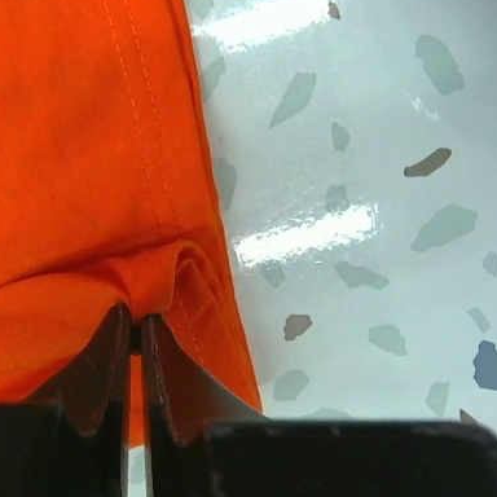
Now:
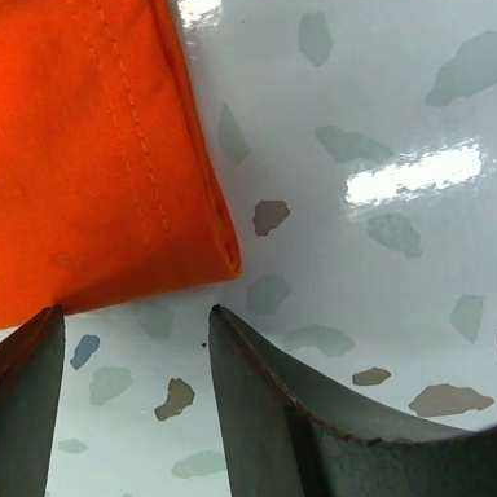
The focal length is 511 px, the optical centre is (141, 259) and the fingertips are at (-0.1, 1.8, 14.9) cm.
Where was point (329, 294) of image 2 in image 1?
[338, 383]
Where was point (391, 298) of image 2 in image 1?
[384, 385]
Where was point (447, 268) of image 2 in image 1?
[424, 363]
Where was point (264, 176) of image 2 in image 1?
[294, 297]
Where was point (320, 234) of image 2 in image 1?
[333, 340]
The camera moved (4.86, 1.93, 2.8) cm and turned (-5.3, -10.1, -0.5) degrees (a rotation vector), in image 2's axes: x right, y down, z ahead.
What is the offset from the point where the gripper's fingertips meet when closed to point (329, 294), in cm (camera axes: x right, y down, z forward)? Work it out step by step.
In image 1: (338, 383)
Lens distortion: small
Corrected for the turn = (338, 383) rotated by (5.3, 10.1, 0.5) degrees = (444, 345)
Parallax in x = 444 − 329 = 115 px
Pixels from centre = 444 − 141 = 303 px
Depth = (focal length × move right − pixels from centre × move ahead) ÷ parallax = (511 × 4.86 − 303 × 2.8) ÷ 115 = (2483.46 − 848.4) ÷ 115 = 1635.06 ÷ 115 = 14.2 cm
Right of the camera = (x − centre x) × depth ÷ focal length = (329 − 141) × 14.2 ÷ 511 = 5.2 cm
Down from the camera = (y − centre y) × depth ÷ focal length = (294 − 259) × 14.2 ÷ 511 = 1.0 cm
From the fingertips = (right, down, depth) − fingertips = (5.2, 1.0, 14.2) − (-0.1, 1.8, 14.9) = (5.3, -0.8, -0.7) cm
Between the fingers? no
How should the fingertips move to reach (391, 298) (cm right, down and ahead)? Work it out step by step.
In image 1: (384, 385)
Lens distortion: small
Corrected for the turn = (384, 385) rotated by (5.3, 10.1, 0.5) degrees = (498, 349)
Parallax in x = 498 − 391 = 107 px
Pixels from centre = 498 − 141 = 357 px
Depth = (focal length × move right − pixels from centre × move ahead) ÷ parallax = (511 × 4.86 − 357 × 2.8) ÷ 107 = (2483.46 − 999.6) ÷ 107 = 1483.86 ÷ 107 = 13.9 cm
Right of the camera = (x − centre x) × depth ÷ focal length = (391 − 141) × 13.9 ÷ 511 = 6.8 cm
Down from the camera = (y − centre y) × depth ÷ focal length = (298 − 259) × 13.9 ÷ 511 = 1.1 cm
From the fingertips = (right, down, depth) − fingertips = (6.8, 1.1, 13.9) − (-0.1, 1.8, 14.9) = (6.9, -0.7, -1.0) cm
Between the fingers? no
